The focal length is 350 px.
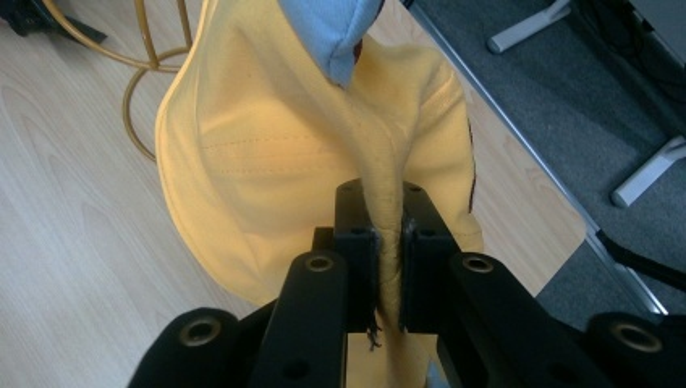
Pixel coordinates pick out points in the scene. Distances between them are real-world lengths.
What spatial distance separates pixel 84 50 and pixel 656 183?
1.81m

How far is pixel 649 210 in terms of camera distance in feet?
4.33

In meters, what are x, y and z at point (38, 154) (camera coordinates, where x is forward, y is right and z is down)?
(0.340, -0.296, -0.038)

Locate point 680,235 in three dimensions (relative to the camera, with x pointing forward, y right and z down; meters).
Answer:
(1.316, 1.272, 0.157)

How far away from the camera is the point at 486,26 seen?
1.41 metres

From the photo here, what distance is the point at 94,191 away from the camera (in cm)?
34.2

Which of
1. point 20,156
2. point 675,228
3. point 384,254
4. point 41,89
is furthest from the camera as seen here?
point 675,228

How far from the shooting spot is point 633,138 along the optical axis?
4.645ft

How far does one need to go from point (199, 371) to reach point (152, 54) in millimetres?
429

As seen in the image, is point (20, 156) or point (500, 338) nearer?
point (500, 338)

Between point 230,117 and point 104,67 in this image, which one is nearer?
point 230,117

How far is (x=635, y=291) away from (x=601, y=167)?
0.46 meters

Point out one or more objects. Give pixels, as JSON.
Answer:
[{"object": "yellow cap", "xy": [308, 152]}]

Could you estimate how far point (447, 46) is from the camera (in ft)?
4.36

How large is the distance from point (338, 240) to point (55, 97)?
1.378 ft

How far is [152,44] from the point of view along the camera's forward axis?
390mm

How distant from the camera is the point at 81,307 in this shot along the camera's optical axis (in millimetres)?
312

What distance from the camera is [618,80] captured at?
1501 millimetres
